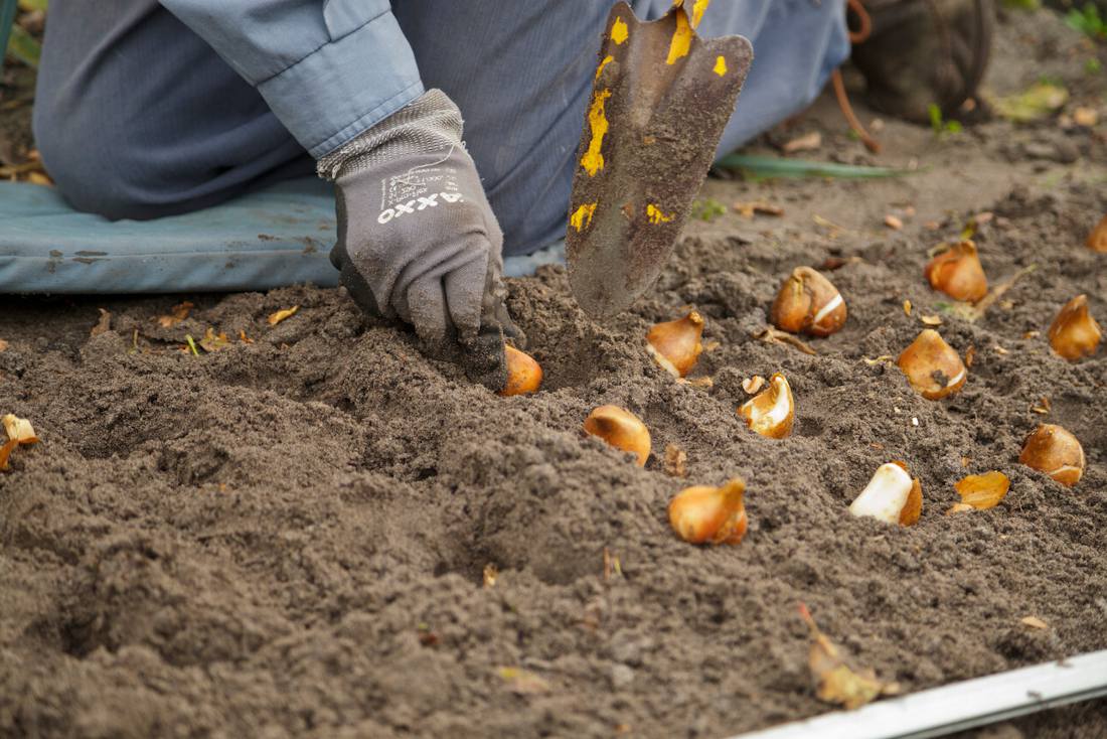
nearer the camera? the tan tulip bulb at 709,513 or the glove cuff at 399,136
The tan tulip bulb is nearer.

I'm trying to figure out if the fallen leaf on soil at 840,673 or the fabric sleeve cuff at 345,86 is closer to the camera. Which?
Going with the fallen leaf on soil.

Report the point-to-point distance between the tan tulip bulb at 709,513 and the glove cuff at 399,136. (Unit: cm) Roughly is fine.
I get 32 cm.

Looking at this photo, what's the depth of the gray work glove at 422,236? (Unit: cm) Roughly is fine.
The camera is 92 cm from the gray work glove at 422,236.

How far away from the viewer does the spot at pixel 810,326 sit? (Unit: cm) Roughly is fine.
105 cm.

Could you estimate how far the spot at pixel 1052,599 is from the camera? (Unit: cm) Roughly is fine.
That's 84 cm.

